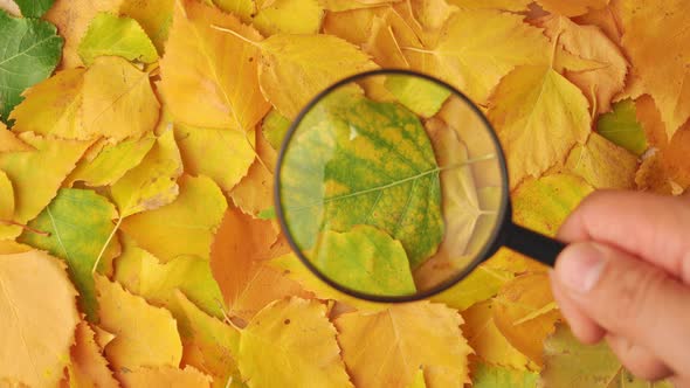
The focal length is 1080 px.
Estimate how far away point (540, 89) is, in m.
0.38
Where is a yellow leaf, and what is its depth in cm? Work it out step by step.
Location: (481, 50)
Opposite edges: (412, 64), (546, 39)
Size in pixels = sqrt((546 - 412)^2 + (64 - 39)^2) = 136 px
Physical size: about 4.8 cm
Depth = focal length * physical size / size in pixels = 1080 * 4.8 / 136 = 38.1 cm
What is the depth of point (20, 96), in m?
0.40
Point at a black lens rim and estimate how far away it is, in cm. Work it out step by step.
Location: (461, 275)
Opposite edges: (281, 146), (505, 235)
Size in pixels = sqrt((505 - 281)^2 + (235 - 146)^2) = 241 px
Physical size: about 6.7 cm
Depth = focal length * physical size / size in pixels = 1080 * 6.7 / 241 = 30.0 cm
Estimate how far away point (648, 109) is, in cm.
38.6
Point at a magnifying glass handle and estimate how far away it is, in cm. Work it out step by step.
Location: (535, 244)
Opposite edges: (509, 235), (558, 254)
Size in pixels = sqrt((558 - 509)^2 + (254 - 235)^2) = 53 px
Physical size: about 1.4 cm
Depth = focal length * physical size / size in pixels = 1080 * 1.4 / 53 = 28.5 cm
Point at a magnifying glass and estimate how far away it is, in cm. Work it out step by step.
Location: (397, 187)
Opposite edges: (284, 143), (558, 253)
Size in pixels = sqrt((558 - 284)^2 + (253 - 143)^2) = 295 px
Physical size: about 9.2 cm
Depth = focal length * physical size / size in pixels = 1080 * 9.2 / 295 = 33.7 cm
